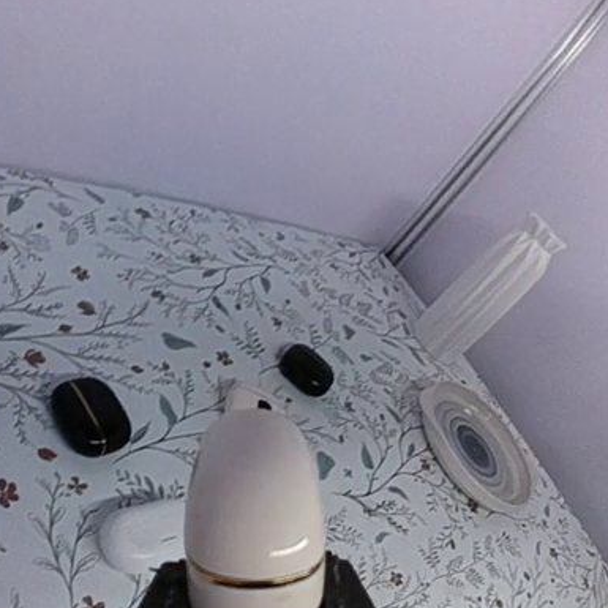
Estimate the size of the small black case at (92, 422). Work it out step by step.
Physical size ≈ 5.1 cm
Opposite edges: (71, 380), (108, 454)
Size in pixels = √((108 − 71)² + (454 − 380)²) = 83 px
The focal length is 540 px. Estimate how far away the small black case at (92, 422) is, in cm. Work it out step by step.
Depth = focal length × physical size / size in pixels = 540 × 5.1 / 83 = 33.2 cm
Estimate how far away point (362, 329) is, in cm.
66.1
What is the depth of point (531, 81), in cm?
74.9
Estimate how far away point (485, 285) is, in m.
0.665
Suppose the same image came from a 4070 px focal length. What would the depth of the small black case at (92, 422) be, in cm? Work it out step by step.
Depth = focal length × physical size / size in pixels = 4070 × 5.1 / 83 = 250.1 cm
